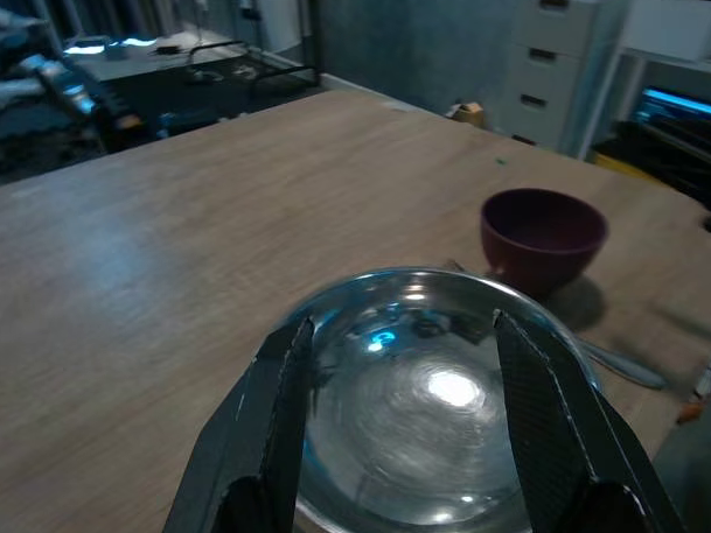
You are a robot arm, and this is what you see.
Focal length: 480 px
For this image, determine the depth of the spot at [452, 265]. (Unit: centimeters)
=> 42.6 centimeters
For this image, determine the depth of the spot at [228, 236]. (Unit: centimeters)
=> 47.0 centimeters
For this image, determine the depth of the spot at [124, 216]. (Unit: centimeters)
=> 49.9 centimeters
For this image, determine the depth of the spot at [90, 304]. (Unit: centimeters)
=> 38.5 centimeters
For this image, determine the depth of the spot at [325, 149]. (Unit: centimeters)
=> 64.5 centimeters
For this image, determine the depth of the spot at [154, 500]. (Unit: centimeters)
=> 25.6 centimeters
